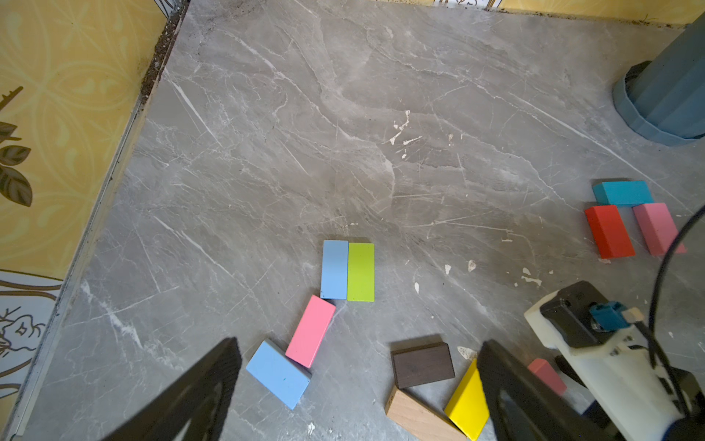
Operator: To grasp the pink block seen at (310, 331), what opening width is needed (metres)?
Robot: I'd say 0.03m.
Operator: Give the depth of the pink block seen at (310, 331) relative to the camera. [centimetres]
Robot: Its depth is about 25cm.
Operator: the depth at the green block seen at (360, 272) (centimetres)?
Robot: I'd say 28cm.
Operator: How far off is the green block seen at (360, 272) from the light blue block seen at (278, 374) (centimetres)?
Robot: They're about 12cm apart.
